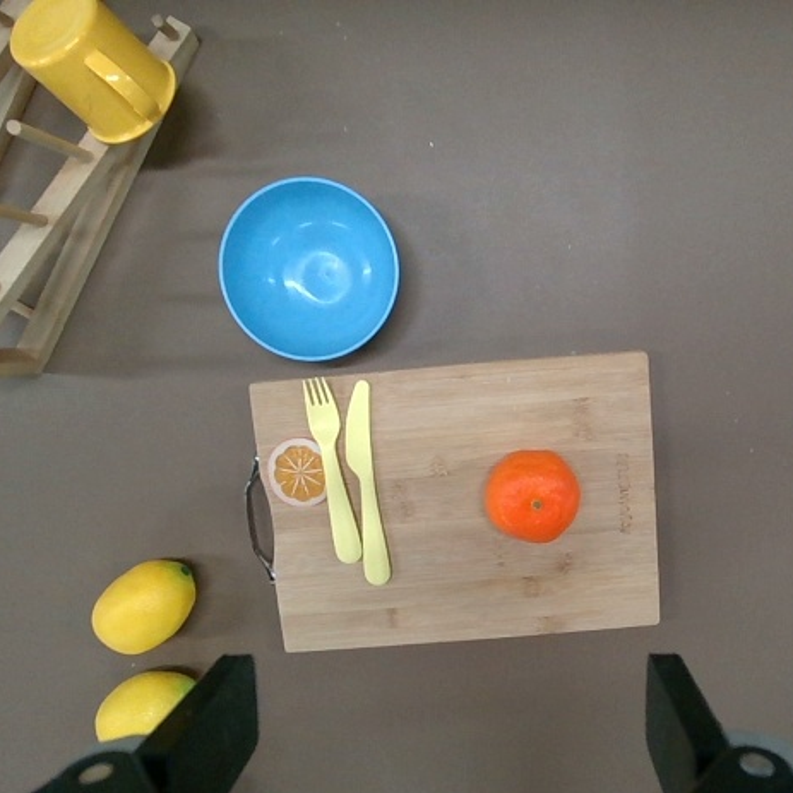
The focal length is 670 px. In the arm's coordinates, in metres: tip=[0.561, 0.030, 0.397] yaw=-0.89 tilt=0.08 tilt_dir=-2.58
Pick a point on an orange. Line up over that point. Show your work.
Orange: at (533, 492)
Where the gripper would land: (487, 415)
Gap right in the image ≈ 0.035 m
Gap up in the image ≈ -0.050 m
Image right, in the arm's axes = (cos(yaw), sin(yaw)) = (cos(-0.89), sin(-0.89)) = (0.629, -0.777)
Image up, in the arm's axes = (-sin(yaw), cos(yaw)) = (0.777, 0.629)
Move = gap right × image right + gap up × image up = 0.035 × (0.629, -0.777) + (-0.050) × (0.777, 0.629) = (-0.017, -0.059) m
New position = tip + move = (0.561, 0.030) + (-0.017, -0.059) = (0.544, -0.029) m
Length of the move = √((-0.017)² + (-0.059)²) = 0.061 m
Lined up to begin with (within 0.02 m)? 0.061 ≥ 0.02, so no
